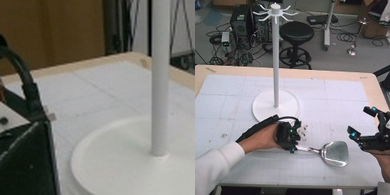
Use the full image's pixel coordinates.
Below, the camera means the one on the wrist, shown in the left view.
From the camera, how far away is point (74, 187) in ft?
1.337

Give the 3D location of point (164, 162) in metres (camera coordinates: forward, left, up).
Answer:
(0.416, -0.077, -0.076)

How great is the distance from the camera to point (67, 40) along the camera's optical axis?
2184 millimetres

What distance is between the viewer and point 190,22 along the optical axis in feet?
9.126

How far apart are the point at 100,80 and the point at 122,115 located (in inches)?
6.50

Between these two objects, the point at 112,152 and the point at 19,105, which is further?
the point at 112,152

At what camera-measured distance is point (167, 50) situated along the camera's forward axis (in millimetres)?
385

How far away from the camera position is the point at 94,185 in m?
0.391

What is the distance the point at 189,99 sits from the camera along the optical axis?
1.986ft

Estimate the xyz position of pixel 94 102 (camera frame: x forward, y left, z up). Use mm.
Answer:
(625, 3, -9)

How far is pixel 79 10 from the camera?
2.162 m

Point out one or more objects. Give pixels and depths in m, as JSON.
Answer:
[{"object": "stand pole", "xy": [162, 35], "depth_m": 0.377}]

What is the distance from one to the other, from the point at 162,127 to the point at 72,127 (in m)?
0.167

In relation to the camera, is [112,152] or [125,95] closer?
[112,152]

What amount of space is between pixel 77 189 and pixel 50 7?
1780 mm

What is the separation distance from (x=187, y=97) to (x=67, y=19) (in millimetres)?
1620

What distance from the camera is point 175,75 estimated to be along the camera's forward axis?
75.6 cm
